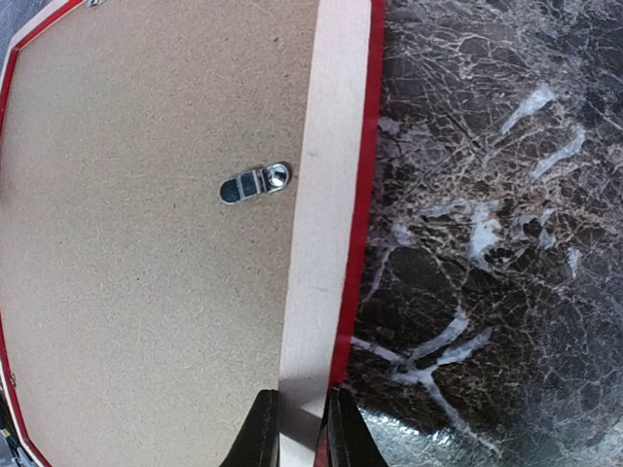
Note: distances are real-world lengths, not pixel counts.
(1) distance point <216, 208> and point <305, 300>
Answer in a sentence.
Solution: Point <216, 208> and point <305, 300> sit about 4.9 centimeters from each other.
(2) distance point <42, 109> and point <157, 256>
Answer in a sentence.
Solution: Point <42, 109> and point <157, 256> sit about 15.1 centimeters from each other.
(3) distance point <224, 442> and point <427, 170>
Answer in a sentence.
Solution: Point <224, 442> and point <427, 170> sit about 13.2 centimeters from each other.
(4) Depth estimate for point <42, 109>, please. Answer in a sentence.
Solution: In camera coordinates, point <42, 109> has a depth of 16.3 centimeters.
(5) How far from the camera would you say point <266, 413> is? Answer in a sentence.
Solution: From the lens, point <266, 413> is about 7.5 centimeters away.
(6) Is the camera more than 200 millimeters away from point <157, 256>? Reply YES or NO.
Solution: NO.
